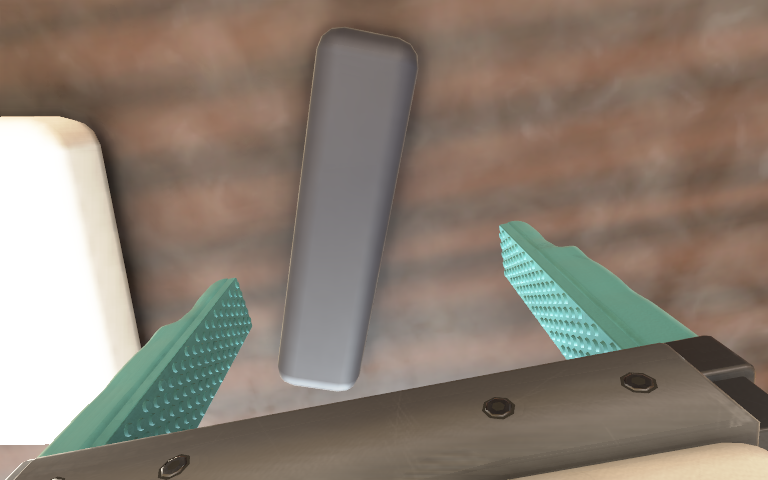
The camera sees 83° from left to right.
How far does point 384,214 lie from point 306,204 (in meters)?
0.040

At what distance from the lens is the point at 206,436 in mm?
72

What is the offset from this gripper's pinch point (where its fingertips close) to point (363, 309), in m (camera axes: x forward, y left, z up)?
(0.056, 0.006, -0.023)

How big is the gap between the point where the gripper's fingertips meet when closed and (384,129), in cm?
7.3

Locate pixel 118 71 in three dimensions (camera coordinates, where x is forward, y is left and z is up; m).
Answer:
(0.227, 0.138, 0.088)

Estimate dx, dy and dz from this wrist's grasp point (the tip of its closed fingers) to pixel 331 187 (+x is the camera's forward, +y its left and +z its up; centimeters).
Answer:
(3.3, 2.1, 4.2)

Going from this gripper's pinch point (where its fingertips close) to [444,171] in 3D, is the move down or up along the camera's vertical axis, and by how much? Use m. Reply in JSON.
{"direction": "up", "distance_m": 0.054}

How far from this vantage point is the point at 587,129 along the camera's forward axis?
0.241 metres

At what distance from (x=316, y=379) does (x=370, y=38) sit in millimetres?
184

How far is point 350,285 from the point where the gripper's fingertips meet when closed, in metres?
0.052

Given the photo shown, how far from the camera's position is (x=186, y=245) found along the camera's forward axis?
257 millimetres

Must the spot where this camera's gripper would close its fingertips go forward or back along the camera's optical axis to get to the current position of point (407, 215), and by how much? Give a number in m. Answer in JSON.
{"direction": "forward", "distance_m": 0.069}

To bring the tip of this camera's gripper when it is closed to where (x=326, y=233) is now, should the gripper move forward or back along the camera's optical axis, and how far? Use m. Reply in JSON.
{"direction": "forward", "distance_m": 0.040}

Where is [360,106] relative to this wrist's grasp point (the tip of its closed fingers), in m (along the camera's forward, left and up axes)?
(0.021, 0.006, 0.079)

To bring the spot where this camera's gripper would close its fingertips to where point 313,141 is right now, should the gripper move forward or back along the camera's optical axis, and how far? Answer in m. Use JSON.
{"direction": "forward", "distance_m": 0.028}

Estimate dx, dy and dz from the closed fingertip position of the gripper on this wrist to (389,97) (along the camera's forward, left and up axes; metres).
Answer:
(0.020, -0.008, 0.083)

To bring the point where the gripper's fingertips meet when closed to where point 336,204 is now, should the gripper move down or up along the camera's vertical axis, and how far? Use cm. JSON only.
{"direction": "up", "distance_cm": 3.4}

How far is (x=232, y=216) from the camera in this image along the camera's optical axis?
25.2cm

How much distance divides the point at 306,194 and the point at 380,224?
0.134 ft

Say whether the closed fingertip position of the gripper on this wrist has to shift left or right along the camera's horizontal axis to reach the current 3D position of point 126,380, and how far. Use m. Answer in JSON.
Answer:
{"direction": "left", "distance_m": 0.064}
